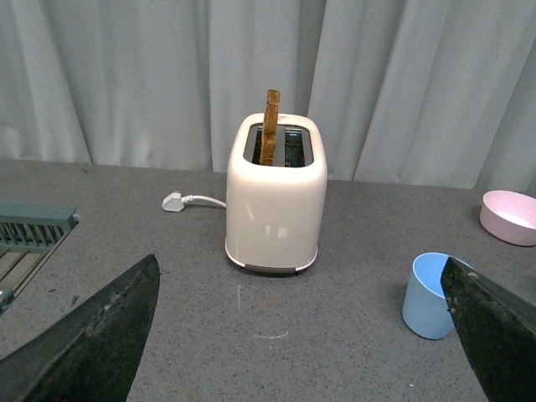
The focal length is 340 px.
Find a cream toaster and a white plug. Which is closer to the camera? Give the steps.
Cream toaster: at (276, 197), depth ≈ 39.9 cm
White plug: at (173, 202), depth ≈ 58.3 cm
Comparison: 39.9 < 58.3
Closer: cream toaster
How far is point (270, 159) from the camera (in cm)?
40.8
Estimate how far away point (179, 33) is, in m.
0.579
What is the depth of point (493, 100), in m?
0.614
